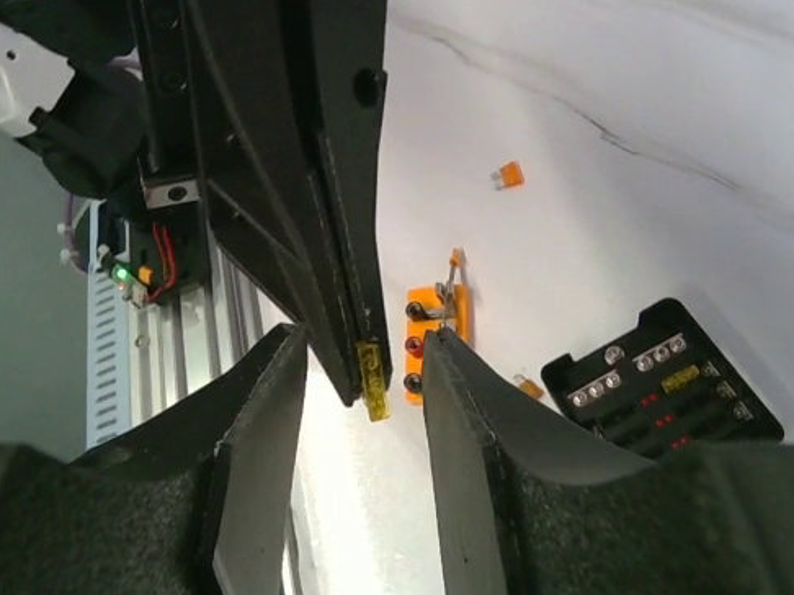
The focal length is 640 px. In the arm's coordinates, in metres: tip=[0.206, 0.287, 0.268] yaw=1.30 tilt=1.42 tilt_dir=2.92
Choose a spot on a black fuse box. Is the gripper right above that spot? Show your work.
Black fuse box: pixel (655, 391)
Spot straight below the gripper: (379, 368)
Gap right in the picture: about 0.083 m
Gap up in the picture: about 0.050 m, ignoring height (the point only appears below the landing spot because of the viewpoint)
Picture right, in the arm's axes = (cos(yaw), sin(yaw)) = (cos(1.30), sin(1.30)) = (0.267, 0.964)
Picture up, in the arm's axes = (-sin(yaw), cos(yaw)) = (-0.964, 0.267)
Move = gap right * picture right + gap up * picture up = 0.083 * (0.267, 0.964) + 0.050 * (-0.964, 0.267) = (-0.026, 0.093) m
New position = tip + move = (0.206, 0.287) + (-0.026, 0.093) = (0.180, 0.380) m
Distance to move = sqrt((-0.026)^2 + 0.093^2) = 0.097 m
Lined up (within 0.02 m)? 0.097 >= 0.02, so no
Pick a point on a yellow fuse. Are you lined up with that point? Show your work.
Yellow fuse: pixel (368, 353)
Spot straight below the gripper: (379, 368)
Gap right in the picture: about -0.003 m
Gap up in the picture: about 0.004 m
Picture right, in the arm's axes = (cos(yaw), sin(yaw)) = (cos(1.30), sin(1.30)) = (0.267, 0.964)
Picture up, in the arm's axes = (-sin(yaw), cos(yaw)) = (-0.964, 0.267)
Move = gap right * picture right + gap up * picture up = -0.003 * (0.267, 0.964) + 0.004 * (-0.964, 0.267) = (-0.005, -0.002) m
New position = tip + move = (0.206, 0.287) + (-0.005, -0.002) = (0.201, 0.285) m
Distance to move = sqrt((-0.005)^2 + (-0.002)^2) = 0.005 m
Lined up (within 0.02 m)? 0.005 < 0.02, so yes
